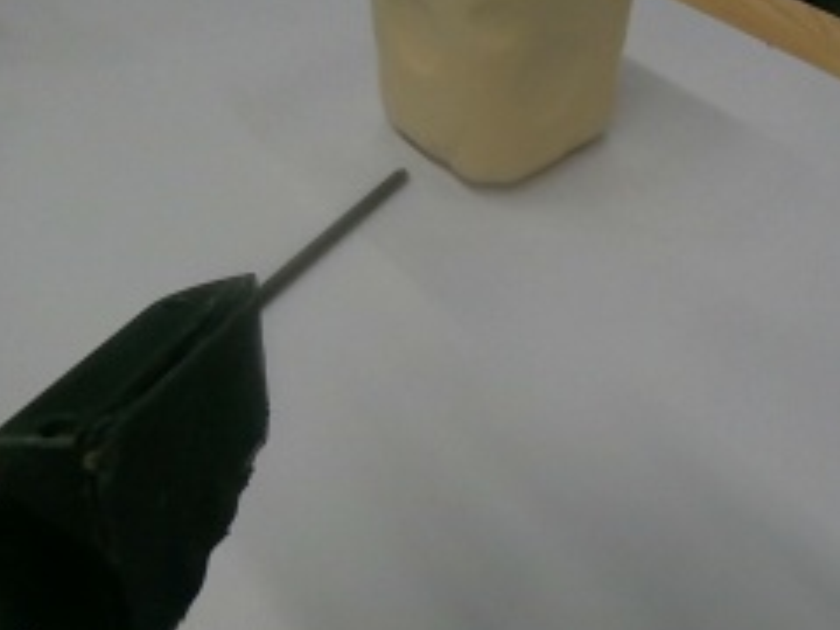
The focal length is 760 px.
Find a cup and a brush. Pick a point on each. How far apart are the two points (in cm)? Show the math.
Cup: at (498, 12), depth ≈ 24.8 cm
Brush: at (330, 236), depth ≈ 29.2 cm
Difference in the image plane ≈ 9.6 cm
Depth difference = 29.2 − 24.8 = 4.4 cm
Total distance = √(difference in the image plane² + depth difference²) = √(9.6² + 4.4²) = 10.6 cm
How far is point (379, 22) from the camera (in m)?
0.29
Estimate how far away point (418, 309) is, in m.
0.27
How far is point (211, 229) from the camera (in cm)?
29.5
